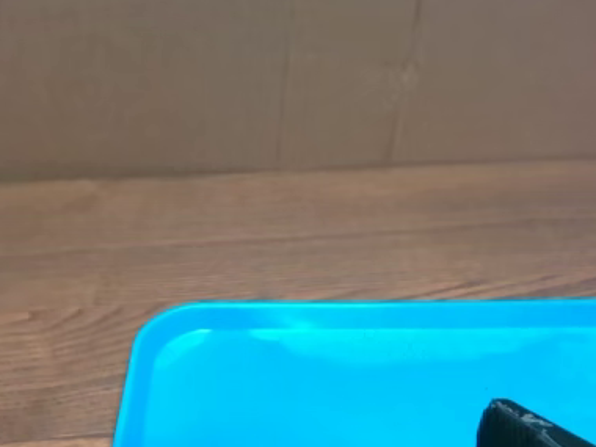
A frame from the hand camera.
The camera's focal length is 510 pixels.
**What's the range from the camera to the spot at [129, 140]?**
57.4 centimetres.

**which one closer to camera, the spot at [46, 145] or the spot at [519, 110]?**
the spot at [46, 145]

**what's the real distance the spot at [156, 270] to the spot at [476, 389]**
I get 25.9 centimetres.

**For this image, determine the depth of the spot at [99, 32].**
That's 50.9 centimetres.

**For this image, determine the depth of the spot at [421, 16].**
Roughly 59.1 centimetres from the viewpoint.

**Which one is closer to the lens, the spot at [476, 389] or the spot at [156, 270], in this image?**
The spot at [476, 389], by the look of it.

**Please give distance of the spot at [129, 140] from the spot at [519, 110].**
48.9 centimetres or so.

